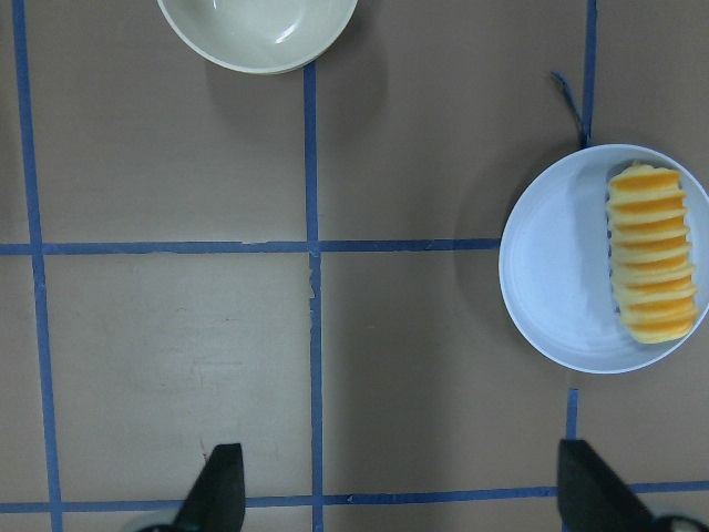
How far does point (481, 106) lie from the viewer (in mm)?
450

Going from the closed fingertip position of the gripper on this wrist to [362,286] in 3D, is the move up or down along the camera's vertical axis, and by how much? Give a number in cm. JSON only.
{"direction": "up", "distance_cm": 4.1}

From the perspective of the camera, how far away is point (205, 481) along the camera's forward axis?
0.123m

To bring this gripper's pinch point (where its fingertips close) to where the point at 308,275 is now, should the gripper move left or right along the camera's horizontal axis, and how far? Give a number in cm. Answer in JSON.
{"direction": "left", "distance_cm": 5.6}

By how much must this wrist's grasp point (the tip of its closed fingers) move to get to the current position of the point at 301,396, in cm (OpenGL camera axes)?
(-6.4, -6.0, -31.2)

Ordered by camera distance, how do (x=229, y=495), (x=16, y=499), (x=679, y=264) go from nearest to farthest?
(x=229, y=495) < (x=679, y=264) < (x=16, y=499)

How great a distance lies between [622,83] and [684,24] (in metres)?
0.074

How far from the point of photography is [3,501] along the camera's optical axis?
47.0 centimetres

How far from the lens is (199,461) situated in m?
0.475

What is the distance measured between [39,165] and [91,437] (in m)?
0.245

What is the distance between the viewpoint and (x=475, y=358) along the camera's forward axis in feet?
1.563

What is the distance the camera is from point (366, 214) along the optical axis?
17.94 inches

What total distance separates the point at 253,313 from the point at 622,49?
15.77 inches

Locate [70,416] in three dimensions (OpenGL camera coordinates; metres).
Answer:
(-0.260, -0.134, -0.464)

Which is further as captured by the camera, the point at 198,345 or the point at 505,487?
the point at 505,487

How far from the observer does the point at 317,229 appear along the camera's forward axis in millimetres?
455

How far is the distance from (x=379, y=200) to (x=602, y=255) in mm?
210

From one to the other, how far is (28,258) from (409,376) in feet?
1.157

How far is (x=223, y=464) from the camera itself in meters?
0.132

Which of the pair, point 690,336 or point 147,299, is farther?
point 690,336

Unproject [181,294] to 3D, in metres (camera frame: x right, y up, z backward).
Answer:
(-0.156, -0.023, -0.456)

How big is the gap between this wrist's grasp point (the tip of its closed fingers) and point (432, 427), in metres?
0.340

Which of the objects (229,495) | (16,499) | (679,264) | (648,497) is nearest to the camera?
(229,495)

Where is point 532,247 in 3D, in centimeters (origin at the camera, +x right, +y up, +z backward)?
(15.8, 1.8, -46.4)

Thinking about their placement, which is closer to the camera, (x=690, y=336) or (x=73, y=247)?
(x=73, y=247)

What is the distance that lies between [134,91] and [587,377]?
18.92 inches

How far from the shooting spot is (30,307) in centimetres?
45.1
